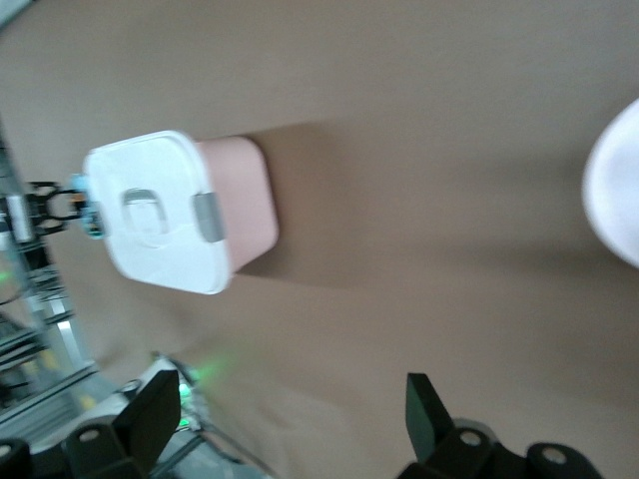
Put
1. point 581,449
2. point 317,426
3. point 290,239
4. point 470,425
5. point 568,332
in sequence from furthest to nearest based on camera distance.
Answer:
point 317,426, point 290,239, point 581,449, point 568,332, point 470,425

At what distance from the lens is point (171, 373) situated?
142mm

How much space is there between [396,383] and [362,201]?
29.0 centimetres

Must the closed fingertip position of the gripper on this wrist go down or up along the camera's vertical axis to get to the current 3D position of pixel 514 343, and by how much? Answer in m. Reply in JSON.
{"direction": "down", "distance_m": 0.065}

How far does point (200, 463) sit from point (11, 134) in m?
1.22

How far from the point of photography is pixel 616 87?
0.34 meters

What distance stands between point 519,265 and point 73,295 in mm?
1498

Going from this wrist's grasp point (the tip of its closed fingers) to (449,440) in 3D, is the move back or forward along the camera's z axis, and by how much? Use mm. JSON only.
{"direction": "back", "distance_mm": 59}

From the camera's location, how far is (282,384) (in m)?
0.78

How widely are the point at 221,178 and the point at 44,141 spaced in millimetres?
923

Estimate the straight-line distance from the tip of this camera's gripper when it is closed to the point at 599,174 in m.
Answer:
0.35

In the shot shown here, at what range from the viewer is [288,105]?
55.8 cm

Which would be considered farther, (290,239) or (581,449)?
(290,239)

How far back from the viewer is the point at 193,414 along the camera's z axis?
1.06m

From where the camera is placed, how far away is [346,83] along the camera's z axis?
0.49 metres

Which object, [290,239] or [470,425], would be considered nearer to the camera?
[470,425]

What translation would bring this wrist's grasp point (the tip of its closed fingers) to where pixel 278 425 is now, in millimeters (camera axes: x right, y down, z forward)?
(-85, 345, 678)

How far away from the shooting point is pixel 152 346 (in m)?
1.11

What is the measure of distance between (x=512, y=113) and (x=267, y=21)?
35.3 cm

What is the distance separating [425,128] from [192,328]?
2.421 ft

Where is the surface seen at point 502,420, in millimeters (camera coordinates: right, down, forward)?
(239, 238, 506)

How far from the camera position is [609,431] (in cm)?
43.1

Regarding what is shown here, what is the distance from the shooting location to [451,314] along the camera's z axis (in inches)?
19.87

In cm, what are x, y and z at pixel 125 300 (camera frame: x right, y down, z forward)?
(-57.6, 17.5, 112.6)

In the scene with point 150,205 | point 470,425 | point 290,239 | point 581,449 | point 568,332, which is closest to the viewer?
point 470,425

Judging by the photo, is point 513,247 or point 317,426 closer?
point 513,247

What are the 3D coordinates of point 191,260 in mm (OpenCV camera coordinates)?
(-188, 29, 556)
